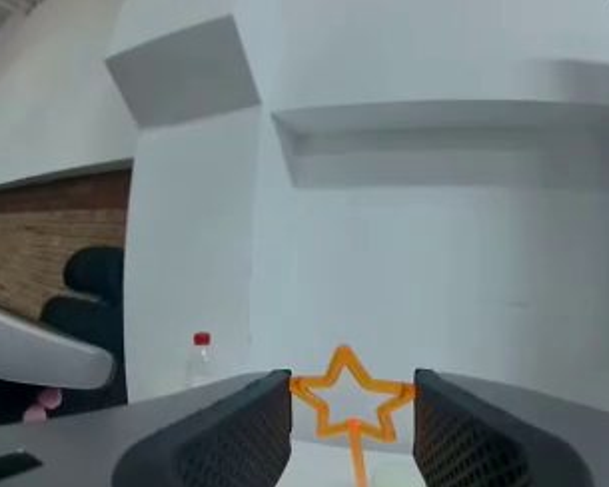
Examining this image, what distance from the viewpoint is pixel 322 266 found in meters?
0.739

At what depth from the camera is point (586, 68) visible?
1.307 ft

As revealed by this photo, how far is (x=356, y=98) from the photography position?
0.568 meters

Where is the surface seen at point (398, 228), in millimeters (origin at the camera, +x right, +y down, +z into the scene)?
(219, -34, 678)

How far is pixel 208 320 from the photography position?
641 mm

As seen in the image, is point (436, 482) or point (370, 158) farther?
point (370, 158)

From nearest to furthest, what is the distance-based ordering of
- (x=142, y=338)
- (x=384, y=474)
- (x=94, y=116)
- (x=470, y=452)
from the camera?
(x=470, y=452) < (x=384, y=474) < (x=142, y=338) < (x=94, y=116)

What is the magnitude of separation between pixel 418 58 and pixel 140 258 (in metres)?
0.791

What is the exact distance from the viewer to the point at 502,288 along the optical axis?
587 mm

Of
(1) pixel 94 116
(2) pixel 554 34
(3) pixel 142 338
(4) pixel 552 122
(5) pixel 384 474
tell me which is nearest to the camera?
(5) pixel 384 474

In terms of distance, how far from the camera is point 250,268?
61.0cm

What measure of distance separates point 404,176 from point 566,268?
44.2 centimetres

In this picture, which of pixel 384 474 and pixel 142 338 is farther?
pixel 142 338

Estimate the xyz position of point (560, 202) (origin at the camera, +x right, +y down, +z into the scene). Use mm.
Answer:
(585, -87, 542)

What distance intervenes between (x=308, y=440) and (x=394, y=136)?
31.68 inches

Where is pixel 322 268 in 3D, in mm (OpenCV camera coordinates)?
(43, 62, 739)

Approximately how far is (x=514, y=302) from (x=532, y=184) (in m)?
0.279

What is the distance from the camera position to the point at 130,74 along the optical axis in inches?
25.19

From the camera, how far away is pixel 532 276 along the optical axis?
563 mm

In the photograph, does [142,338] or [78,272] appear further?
[78,272]

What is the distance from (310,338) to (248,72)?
62.8 cm

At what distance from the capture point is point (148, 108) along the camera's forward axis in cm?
70.3

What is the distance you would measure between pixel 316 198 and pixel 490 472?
71.5 centimetres
